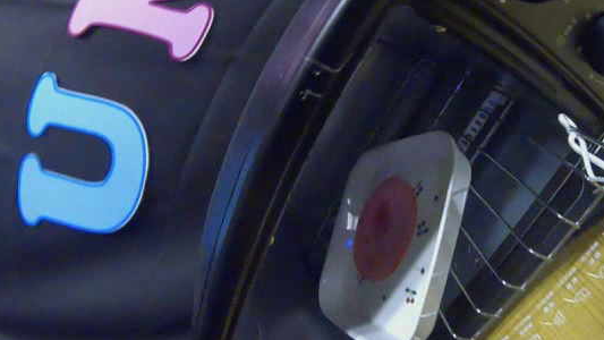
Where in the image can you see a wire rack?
[525,204]

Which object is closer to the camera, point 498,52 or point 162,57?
point 498,52

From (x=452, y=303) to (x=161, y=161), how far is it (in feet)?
1.988

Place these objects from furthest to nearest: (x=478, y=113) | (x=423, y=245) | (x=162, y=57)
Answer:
1. (x=162, y=57)
2. (x=478, y=113)
3. (x=423, y=245)

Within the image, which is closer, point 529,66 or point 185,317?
point 529,66

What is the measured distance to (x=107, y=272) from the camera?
0.729 meters

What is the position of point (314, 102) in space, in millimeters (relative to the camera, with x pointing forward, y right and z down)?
(126, 3, -26)

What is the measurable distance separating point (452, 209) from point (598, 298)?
0.332 feet

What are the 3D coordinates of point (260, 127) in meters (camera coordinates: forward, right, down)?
(0.139, -0.016, -0.018)

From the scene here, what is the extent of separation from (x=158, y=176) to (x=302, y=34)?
2.038 feet

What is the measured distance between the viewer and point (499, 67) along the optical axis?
136mm

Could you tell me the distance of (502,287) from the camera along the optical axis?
6.71 inches

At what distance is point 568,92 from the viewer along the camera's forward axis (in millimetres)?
132

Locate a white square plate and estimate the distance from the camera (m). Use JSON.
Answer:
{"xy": [399, 256], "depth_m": 0.207}

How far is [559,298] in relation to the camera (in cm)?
16.1

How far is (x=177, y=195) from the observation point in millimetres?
700

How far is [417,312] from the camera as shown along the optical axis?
6.76 inches

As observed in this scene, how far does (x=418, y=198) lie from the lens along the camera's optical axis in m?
0.209

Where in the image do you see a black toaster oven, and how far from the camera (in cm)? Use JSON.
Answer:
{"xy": [321, 69], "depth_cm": 12.0}

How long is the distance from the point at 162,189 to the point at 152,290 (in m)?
0.272
